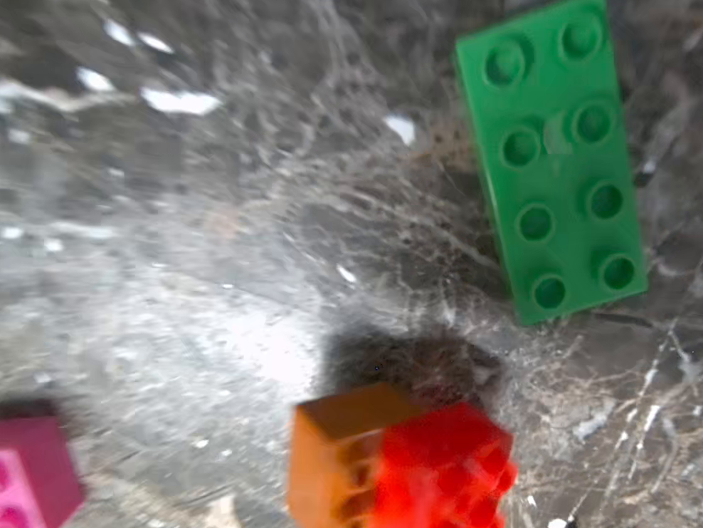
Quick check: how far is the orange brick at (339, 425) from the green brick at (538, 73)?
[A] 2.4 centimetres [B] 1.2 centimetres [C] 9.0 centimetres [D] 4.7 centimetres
C
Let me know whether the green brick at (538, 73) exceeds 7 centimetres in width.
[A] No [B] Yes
A
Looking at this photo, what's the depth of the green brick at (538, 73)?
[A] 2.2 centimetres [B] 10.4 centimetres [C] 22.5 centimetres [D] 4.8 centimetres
B
